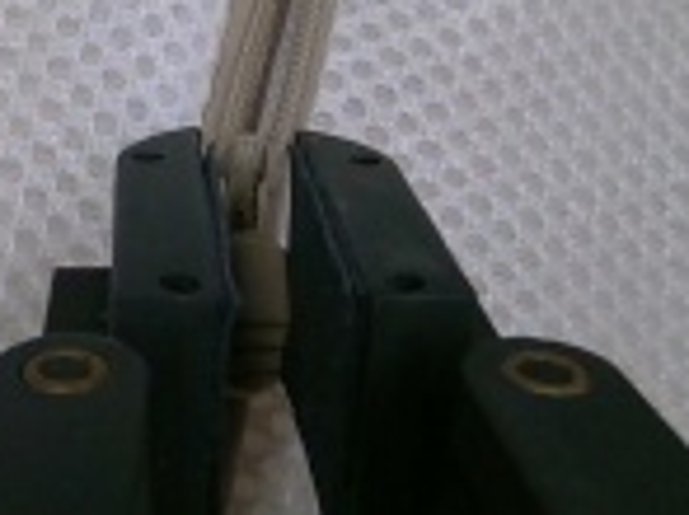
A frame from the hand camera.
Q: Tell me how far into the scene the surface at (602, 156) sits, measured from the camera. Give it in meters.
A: 0.144 m or so.
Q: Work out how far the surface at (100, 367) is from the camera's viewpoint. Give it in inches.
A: It's 2.8 in away.
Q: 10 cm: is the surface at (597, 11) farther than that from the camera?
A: yes
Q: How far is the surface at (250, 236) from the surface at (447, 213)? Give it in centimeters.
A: Approximately 3.0 cm.
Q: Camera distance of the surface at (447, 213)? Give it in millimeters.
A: 125 mm, roughly.
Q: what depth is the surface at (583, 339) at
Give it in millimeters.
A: 134 mm or so.
